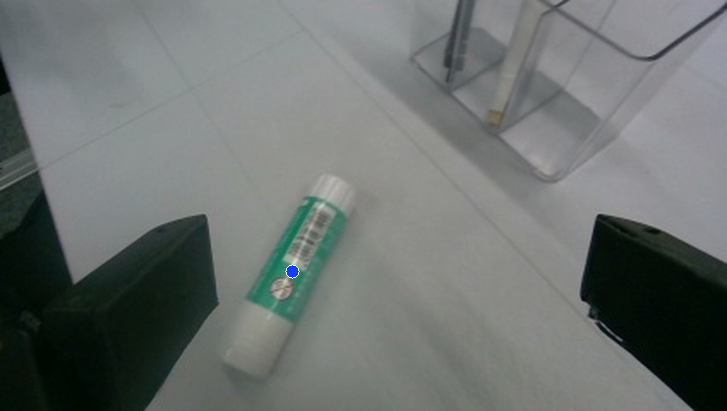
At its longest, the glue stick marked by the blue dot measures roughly 9.7 cm.
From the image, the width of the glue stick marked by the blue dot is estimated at 2.3 cm.
